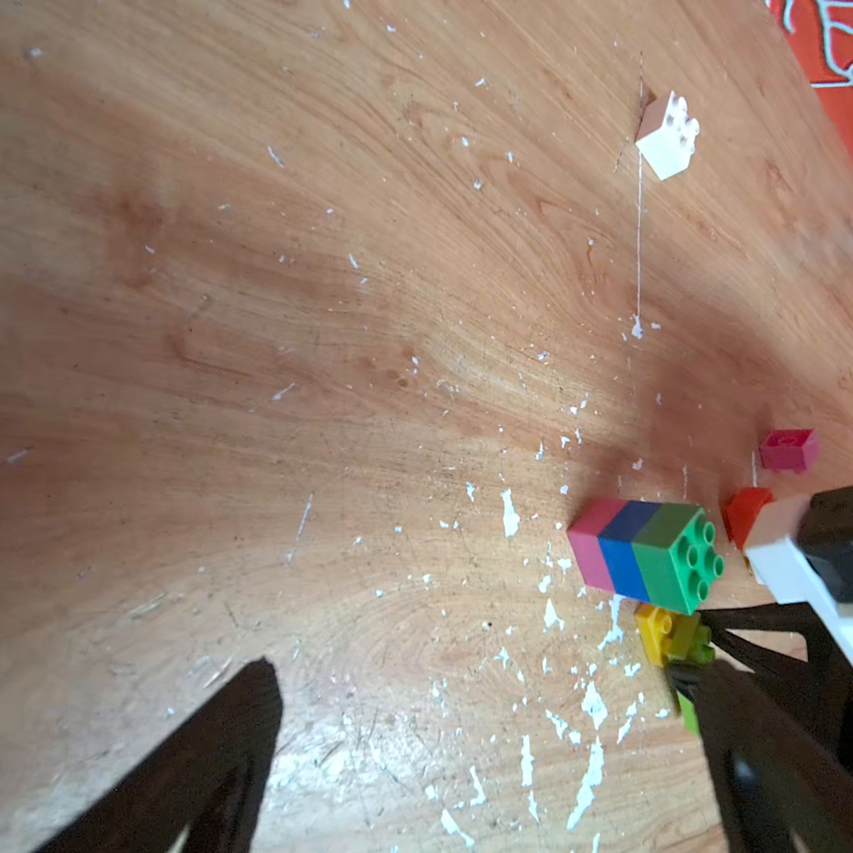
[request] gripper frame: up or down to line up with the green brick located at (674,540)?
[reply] For pointing at the green brick located at (674,540), the required vertical shift in the tool frame is down.
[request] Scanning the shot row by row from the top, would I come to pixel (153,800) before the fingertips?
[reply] No.
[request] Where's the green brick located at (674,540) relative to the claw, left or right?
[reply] Aligning the TCP with the green brick located at (674,540) requires a shift to the right.
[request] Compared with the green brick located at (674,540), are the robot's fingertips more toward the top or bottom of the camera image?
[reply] The robot's fingertips are closer to the bottom edge than the green brick located at (674,540).
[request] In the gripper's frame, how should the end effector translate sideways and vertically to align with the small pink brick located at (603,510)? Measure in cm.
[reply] To line the gripper up with the small pink brick located at (603,510) in its own frame, it should move 6.0 centimetres right and 6.4 centimetres down.
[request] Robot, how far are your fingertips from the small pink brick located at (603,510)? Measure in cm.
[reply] From the fingertips, the distance to the small pink brick located at (603,510) comes to 16.1 centimetres.
